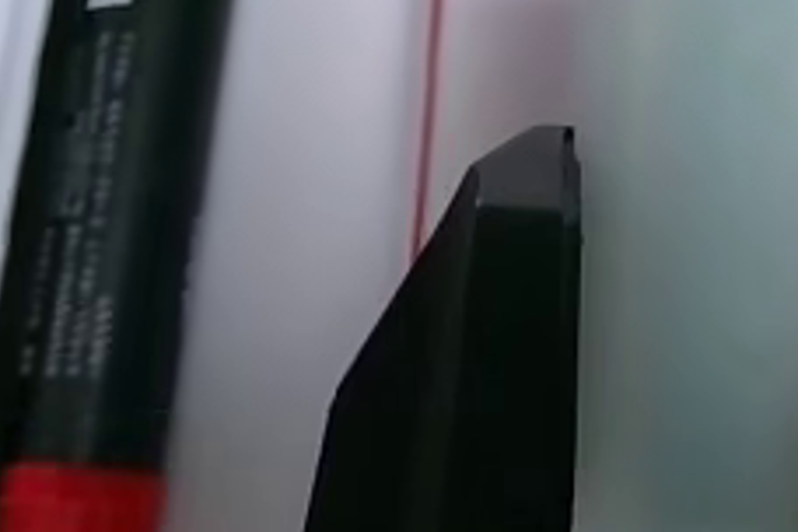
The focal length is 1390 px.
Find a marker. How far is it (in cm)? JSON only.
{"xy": [138, 29], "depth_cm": 17.1}
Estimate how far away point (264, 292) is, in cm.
17.3
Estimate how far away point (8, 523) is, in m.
0.153
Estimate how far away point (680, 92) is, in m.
0.116
